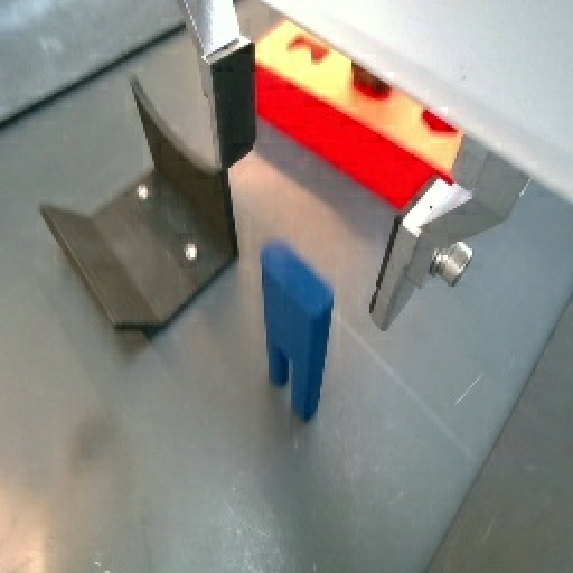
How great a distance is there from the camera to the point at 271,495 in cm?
21.6

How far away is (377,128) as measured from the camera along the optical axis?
0.291 metres

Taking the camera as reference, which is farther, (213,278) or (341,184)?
(341,184)

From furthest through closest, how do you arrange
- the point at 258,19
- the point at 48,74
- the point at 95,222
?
1. the point at 258,19
2. the point at 48,74
3. the point at 95,222

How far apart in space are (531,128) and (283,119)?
1.053 ft

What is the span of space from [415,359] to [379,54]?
0.207 m

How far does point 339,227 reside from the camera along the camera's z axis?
0.311 metres

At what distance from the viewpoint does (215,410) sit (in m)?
0.241

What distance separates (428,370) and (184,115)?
0.317 m

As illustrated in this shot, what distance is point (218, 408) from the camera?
9.49 inches

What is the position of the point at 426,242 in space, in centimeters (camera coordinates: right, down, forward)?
(4.2, -1.0, 10.0)

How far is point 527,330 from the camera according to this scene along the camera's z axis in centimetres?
26.3

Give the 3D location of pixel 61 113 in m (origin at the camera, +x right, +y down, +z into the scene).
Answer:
(-0.250, -0.151, 0.397)

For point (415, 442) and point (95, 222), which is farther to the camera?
point (95, 222)

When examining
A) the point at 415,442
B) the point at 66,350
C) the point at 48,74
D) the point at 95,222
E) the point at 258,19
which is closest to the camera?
the point at 415,442

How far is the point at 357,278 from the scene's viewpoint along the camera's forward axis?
0.287 meters

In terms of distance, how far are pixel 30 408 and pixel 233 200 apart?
0.659 feet

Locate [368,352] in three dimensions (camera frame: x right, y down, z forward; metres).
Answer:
(0.065, 0.035, 0.257)

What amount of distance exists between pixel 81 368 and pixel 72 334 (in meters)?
0.026

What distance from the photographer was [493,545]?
17.9cm

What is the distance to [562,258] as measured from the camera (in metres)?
0.291

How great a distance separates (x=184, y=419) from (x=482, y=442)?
0.649 ft

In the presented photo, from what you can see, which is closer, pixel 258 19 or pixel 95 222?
pixel 95 222
